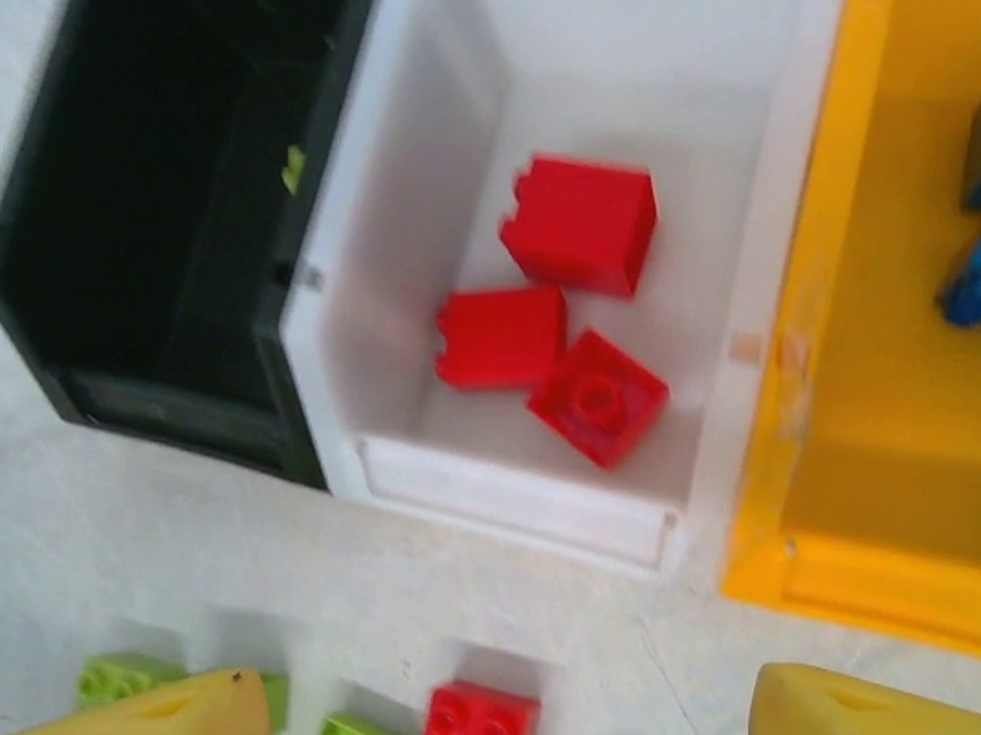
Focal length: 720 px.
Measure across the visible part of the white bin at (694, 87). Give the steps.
Physical size ≈ 12.0 cm
Edge pixels: (321, 192), (778, 291)
Size in the image = √((778 − 321)² + (291 − 192)²) = 468 px
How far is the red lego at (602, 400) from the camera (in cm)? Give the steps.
Physical size ≈ 3.3 cm
Edge pixels: (560, 366), (642, 434)
Size in the image = √((642 − 560)² + (434 − 366)²) = 107 px
Depth = focal length × physical size ÷ size in the image = 720 × 3.3 ÷ 107 = 22.2 cm
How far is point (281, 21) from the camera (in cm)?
27.4
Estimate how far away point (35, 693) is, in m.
0.292
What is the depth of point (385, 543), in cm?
25.8
